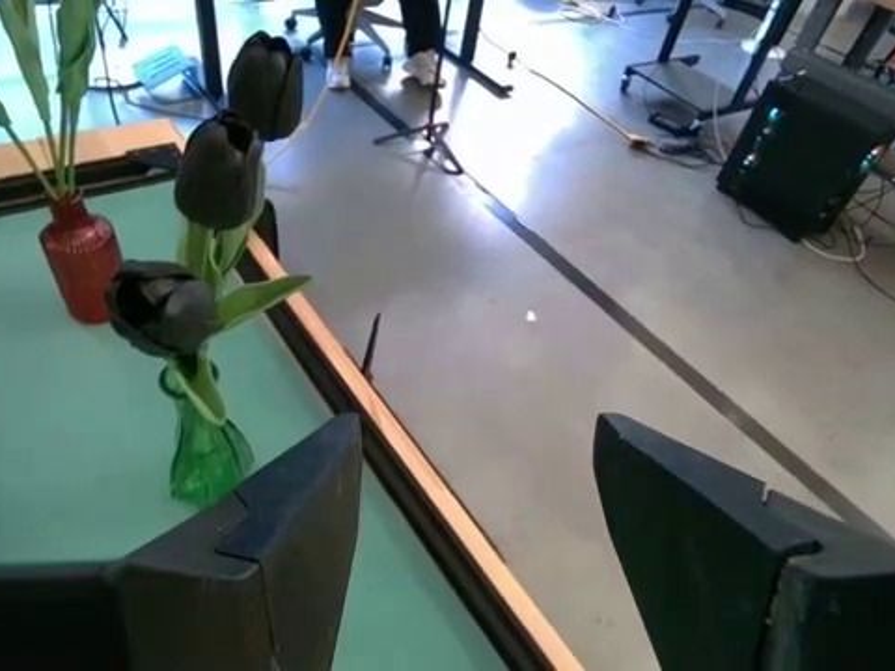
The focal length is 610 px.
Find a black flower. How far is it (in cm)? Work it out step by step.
Location: (159, 299)
Edge pixels: (109, 309), (213, 309)
Apparent span = 213 - 109 = 104 px
Real span ≈ 3.4 cm
Depth = focal length · real span / apparent span = 610 · 3.4 / 104 = 19.9 cm
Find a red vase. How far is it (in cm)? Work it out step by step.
Location: (77, 239)
Edge pixels: (64, 199), (105, 321)
Apparent span = √((105 - 64)² + (321 - 199)²) = 129 px
Real span ≈ 11.8 cm
Depth = focal length · real span / apparent span = 610 · 11.8 / 129 = 55.8 cm
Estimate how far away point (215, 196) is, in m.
0.23
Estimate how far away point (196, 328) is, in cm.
20.8
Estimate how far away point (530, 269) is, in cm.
212.5
